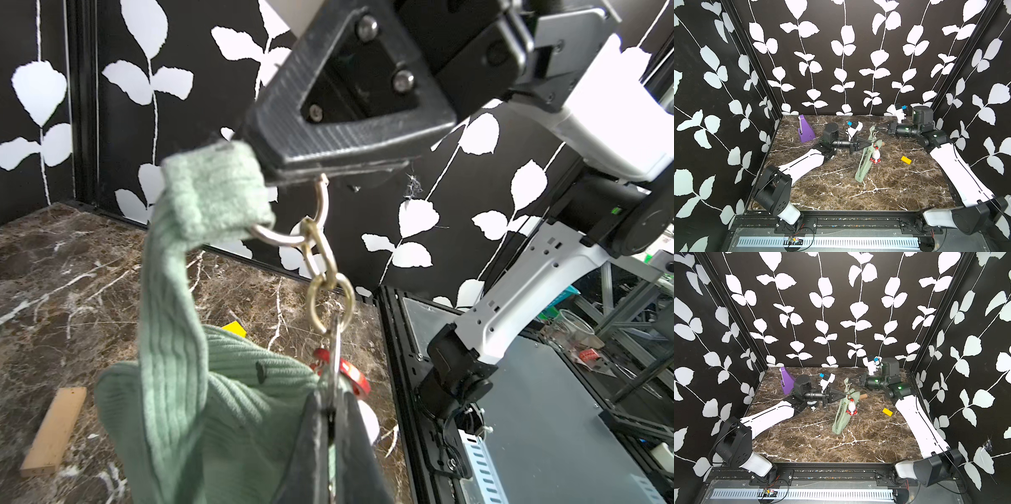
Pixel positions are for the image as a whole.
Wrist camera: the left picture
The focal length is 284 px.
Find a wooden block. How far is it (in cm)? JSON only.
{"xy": [54, 430], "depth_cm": 28.3}
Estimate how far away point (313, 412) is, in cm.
7.6
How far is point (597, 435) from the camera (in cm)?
57.7
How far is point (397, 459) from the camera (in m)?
0.395
